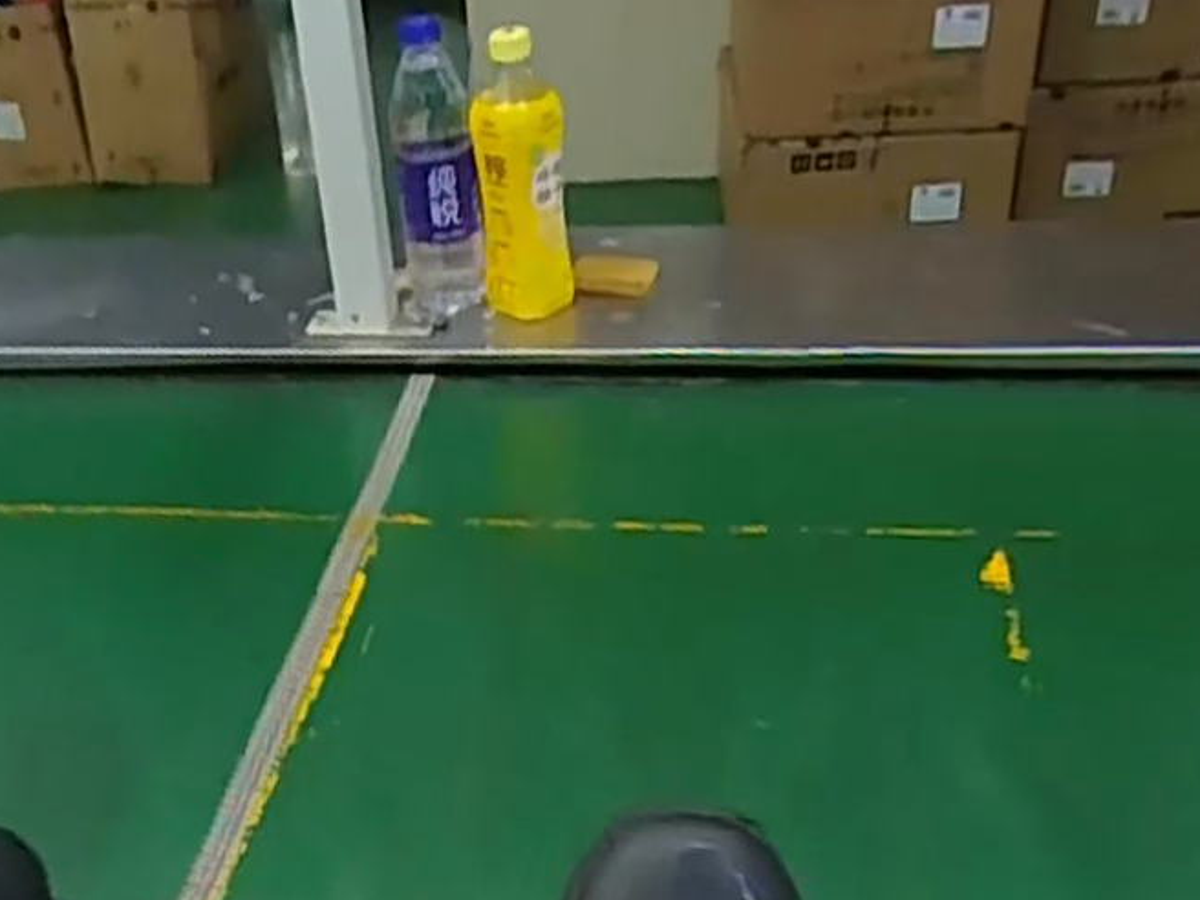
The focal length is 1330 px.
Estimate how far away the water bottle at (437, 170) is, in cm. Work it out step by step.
Edge pixels: (413, 14), (452, 318)
Actual span ≈ 24.1 cm
Span in the image = √((452 - 413)² + (318 - 14)²) = 306 px
Distance from the camera = focal length · actual span / span in the image = 1330 · 24.1 / 306 = 104.7 cm
